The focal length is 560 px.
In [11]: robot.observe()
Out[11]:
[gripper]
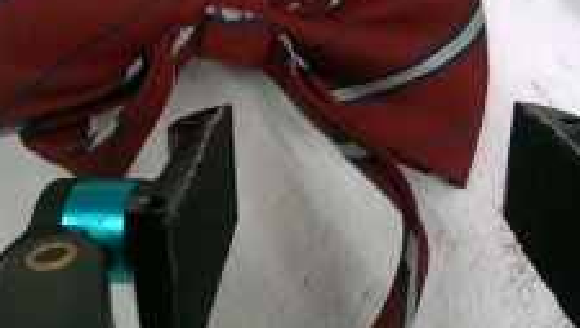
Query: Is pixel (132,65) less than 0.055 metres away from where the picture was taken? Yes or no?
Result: no
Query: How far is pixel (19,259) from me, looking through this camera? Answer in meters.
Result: 0.067 metres
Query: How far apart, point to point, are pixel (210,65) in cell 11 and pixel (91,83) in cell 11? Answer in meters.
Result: 0.037 metres
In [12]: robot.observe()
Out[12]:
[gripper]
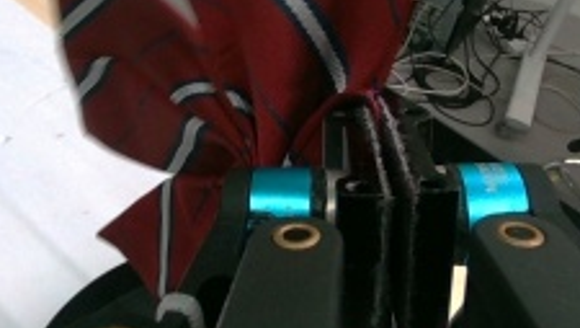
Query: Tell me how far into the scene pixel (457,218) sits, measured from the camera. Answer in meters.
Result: 0.080 metres
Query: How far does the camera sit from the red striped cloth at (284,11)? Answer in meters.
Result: 0.108 metres
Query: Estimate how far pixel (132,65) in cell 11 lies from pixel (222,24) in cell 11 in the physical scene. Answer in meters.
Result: 0.021 metres
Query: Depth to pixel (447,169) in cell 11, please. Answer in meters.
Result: 0.133 metres
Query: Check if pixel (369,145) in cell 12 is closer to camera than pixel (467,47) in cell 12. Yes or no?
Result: yes
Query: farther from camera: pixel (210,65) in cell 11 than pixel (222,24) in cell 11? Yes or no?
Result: yes
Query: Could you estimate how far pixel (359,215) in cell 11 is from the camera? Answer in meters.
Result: 0.134 metres
